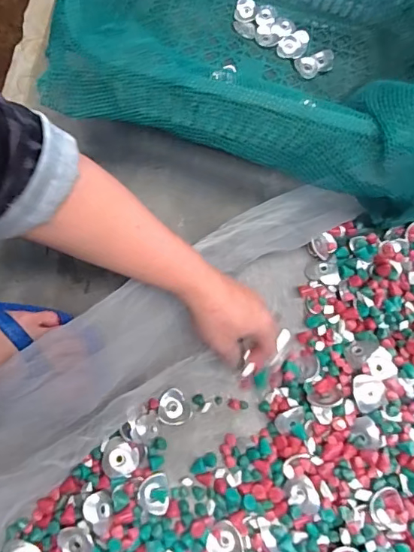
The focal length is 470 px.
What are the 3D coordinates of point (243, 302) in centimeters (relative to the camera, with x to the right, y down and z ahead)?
(3.1, 2.1, 45.4)

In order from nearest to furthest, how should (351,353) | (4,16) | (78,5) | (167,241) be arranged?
(167,241) → (78,5) → (351,353) → (4,16)

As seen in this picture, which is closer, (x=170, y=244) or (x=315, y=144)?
(x=170, y=244)

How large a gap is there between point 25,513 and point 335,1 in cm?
75.6

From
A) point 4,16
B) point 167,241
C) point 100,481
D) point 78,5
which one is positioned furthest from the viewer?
point 4,16

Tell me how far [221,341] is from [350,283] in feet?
0.680

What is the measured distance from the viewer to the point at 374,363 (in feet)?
1.797

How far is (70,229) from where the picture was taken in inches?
13.38

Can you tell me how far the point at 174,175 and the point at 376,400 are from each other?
33.9cm

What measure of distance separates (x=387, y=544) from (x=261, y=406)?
16.1 cm

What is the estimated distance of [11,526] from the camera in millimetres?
482

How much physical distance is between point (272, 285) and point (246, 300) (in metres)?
0.140

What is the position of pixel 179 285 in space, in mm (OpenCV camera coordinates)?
(-26, 5, 413)

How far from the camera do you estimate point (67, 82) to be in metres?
0.421

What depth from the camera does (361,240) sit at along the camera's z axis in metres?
0.595

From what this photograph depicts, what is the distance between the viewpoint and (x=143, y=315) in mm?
479

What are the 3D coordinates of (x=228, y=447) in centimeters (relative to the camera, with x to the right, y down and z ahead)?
(1.8, 17.6, 53.9)

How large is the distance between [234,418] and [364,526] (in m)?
0.149

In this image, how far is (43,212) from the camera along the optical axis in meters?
0.318

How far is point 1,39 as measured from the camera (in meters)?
0.761

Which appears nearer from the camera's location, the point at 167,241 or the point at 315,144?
the point at 167,241

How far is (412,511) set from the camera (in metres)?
0.517

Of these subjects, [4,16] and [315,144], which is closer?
[315,144]
